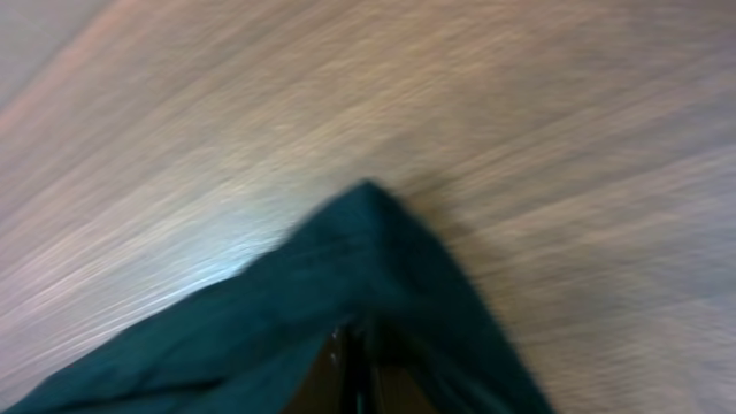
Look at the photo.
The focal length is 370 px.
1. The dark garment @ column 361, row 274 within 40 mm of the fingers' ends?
No
